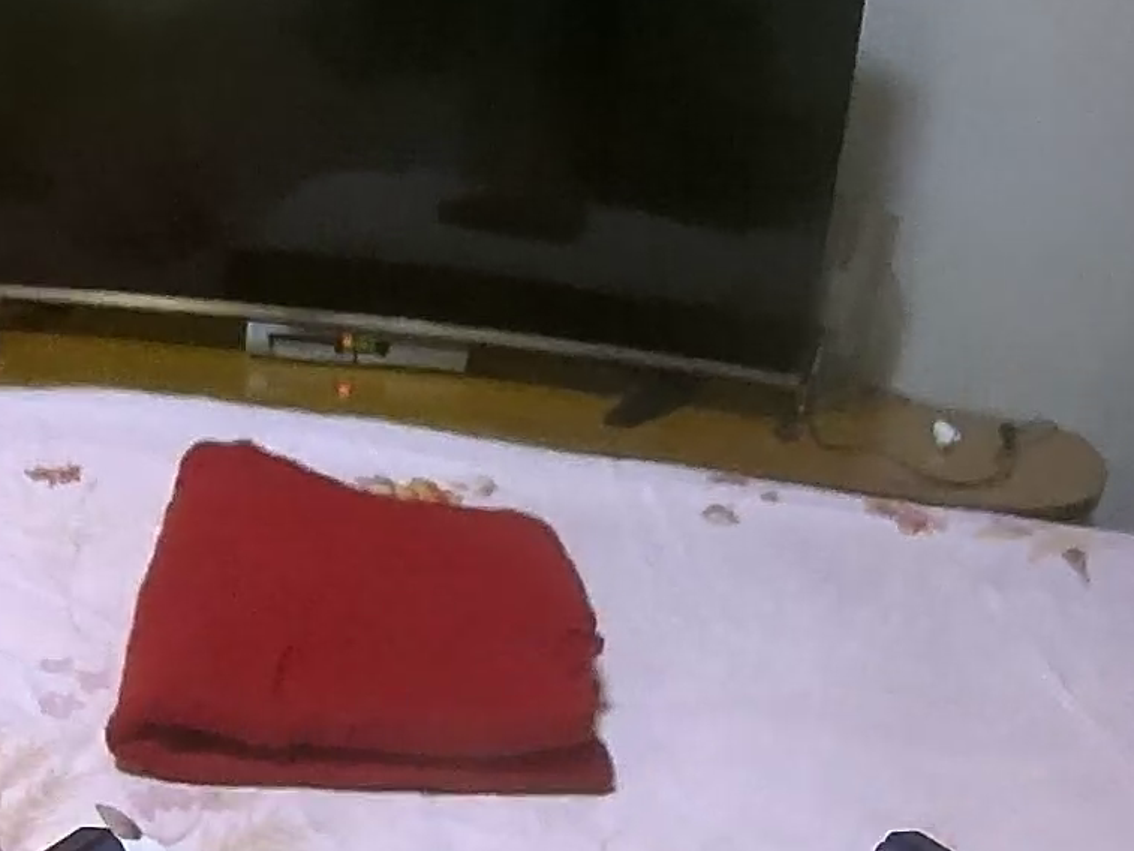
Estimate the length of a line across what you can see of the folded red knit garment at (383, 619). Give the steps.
Physical size ≈ 22.4 cm
Edge pixels: (135, 610), (596, 628)
Apparent size = √((596 - 135)² + (628 - 610)²) = 461 px
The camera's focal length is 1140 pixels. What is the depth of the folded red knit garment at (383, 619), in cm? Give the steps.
Depth = focal length × physical size / apparent size = 1140 × 22.4 / 461 = 55.4 cm
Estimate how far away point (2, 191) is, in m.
1.216
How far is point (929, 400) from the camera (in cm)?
158.2
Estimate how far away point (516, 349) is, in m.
1.312
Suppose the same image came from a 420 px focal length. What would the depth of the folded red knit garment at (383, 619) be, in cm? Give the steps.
Depth = focal length × physical size / apparent size = 420 × 22.4 / 461 = 20.4 cm
